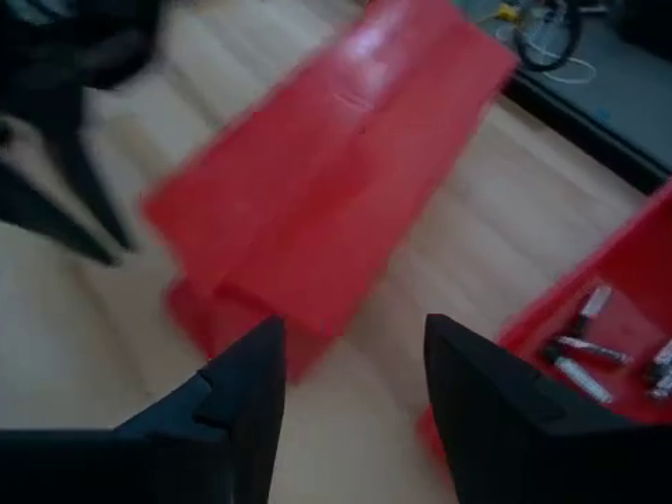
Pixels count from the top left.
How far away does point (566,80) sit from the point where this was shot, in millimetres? 1962 mm
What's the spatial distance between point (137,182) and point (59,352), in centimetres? 13.7 cm
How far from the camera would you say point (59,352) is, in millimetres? 258 mm
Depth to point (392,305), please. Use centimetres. 30.1 cm
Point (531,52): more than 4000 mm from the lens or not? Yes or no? no
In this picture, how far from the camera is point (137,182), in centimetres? 33.5 cm
